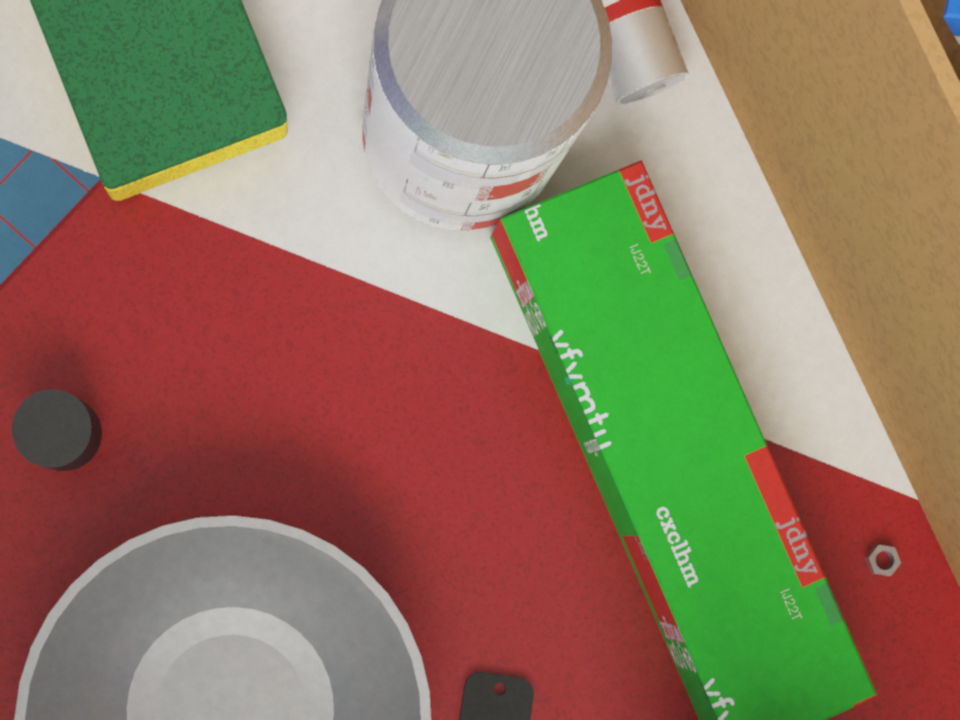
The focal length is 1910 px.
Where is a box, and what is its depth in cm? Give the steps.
Position in the image: (679, 454)
Edges: (602, 496), (758, 427)
Size in pixels = √((758 − 602)² + (496 − 427)²) = 171 px
Physical size ≈ 5.7 cm
Depth = focal length × physical size ÷ size in pixels = 1910 × 5.7 ÷ 171 = 63.7 cm
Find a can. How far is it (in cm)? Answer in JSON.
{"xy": [479, 101], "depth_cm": 51.8}
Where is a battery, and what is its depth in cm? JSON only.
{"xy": [642, 50], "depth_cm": 62.2}
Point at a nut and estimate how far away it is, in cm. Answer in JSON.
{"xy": [892, 557], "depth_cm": 63.9}
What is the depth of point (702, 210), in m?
0.646
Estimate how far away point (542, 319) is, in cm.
60.2
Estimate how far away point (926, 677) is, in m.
0.639
